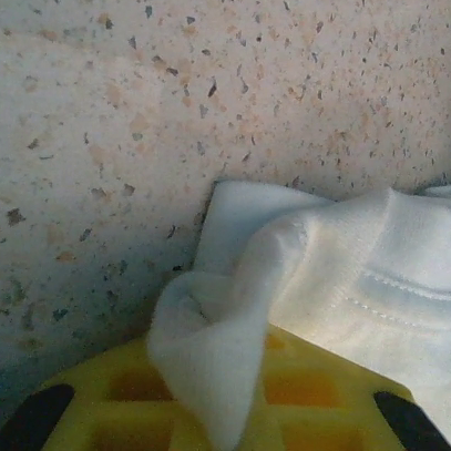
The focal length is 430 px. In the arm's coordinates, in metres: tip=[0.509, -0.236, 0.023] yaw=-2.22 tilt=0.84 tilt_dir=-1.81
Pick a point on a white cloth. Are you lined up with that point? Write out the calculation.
White cloth: pixel (375, 276)
Going straight down, the gripper lands at: (200, 331)
Offset right in the image: about 0.046 m
Offset up in the image: about 0.005 m
Image right, in the arm's axes = (cos(yaw), sin(yaw)) = (cos(-2.22), sin(-2.22)) = (-0.605, -0.797)
Image up, in the arm's axes = (-sin(yaw), cos(yaw)) = (0.797, -0.605)
Move = offset right * image right + offset up * image up = 0.046 * (-0.605, -0.797) + 0.005 * (0.797, -0.605) = (-0.024, -0.040) m
Target = tip + move = (0.509, -0.236) + (-0.024, -0.040) = (0.485, -0.276) m
Length of the move = sqrt((-0.024)^2 + (-0.040)^2) = 0.047 m
Lined up (within 0.02 m)? 0.047 >= 0.02, so no
